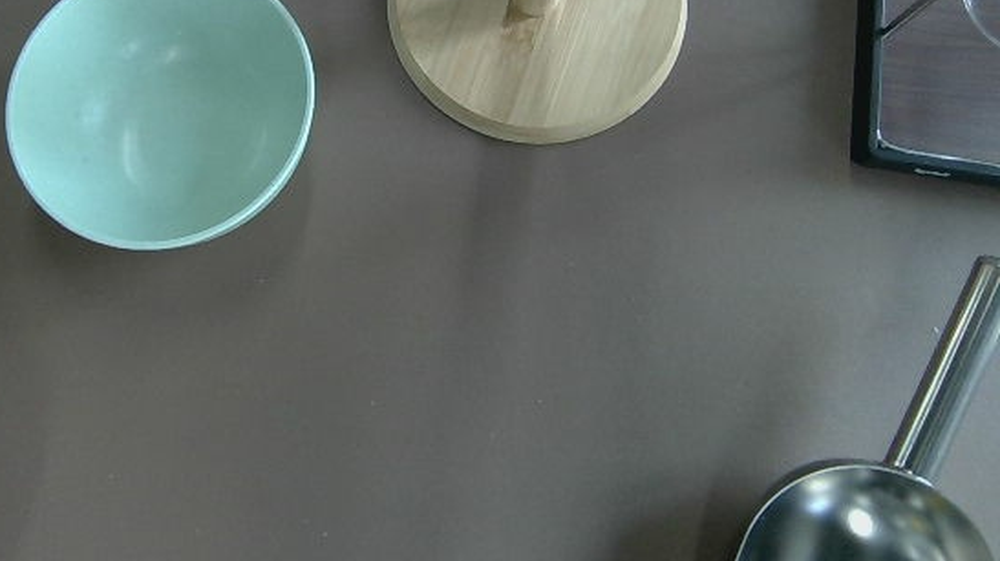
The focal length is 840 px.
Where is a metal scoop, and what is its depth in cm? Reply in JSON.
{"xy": [847, 532], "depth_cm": 34.3}
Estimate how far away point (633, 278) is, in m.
0.396
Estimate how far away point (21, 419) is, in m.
0.386
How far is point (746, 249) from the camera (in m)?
0.398
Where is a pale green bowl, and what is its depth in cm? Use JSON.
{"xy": [161, 103], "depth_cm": 41.3}
